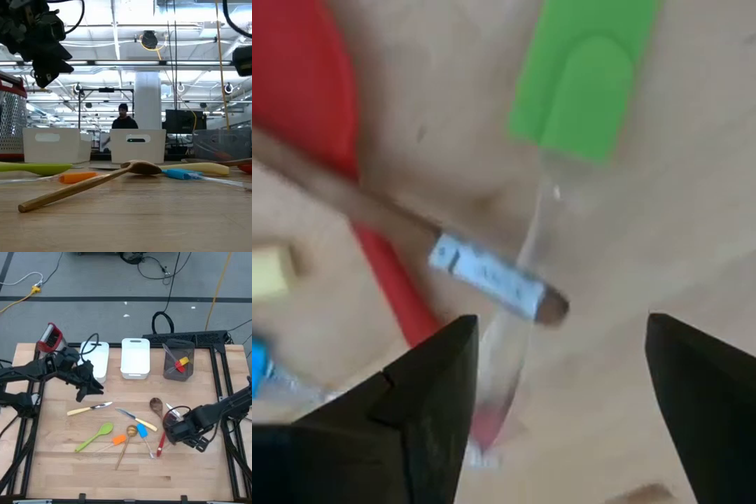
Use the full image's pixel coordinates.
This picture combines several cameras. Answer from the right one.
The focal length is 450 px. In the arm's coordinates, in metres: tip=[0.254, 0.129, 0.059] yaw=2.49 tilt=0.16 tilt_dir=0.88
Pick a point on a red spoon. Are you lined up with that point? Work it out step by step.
Red spoon: pixel (291, 84)
Spot straight below the gripper: (547, 216)
Error right in the image ~ -0.078 m
Error up in the image ~ 0.049 m
Image right, in the arm's axes = (cos(yaw), sin(yaw)) = (cos(2.49), sin(2.49)) = (-0.795, 0.606)
Image up, in the arm's axes = (-sin(yaw), cos(yaw)) = (-0.606, -0.795)
Move = error right * image right + error up * image up = -0.078 * (-0.795, 0.606) + 0.049 * (-0.606, -0.795) = (0.032, -0.086) m
Goal = tip + move = (0.254, 0.129) + (0.032, -0.086) = (0.286, 0.043) m
Distance to move = sqrt(0.032**2 + (-0.086)**2) = 0.092 m
Lined up (within 0.02 m)? 0.092 >= 0.02, so no
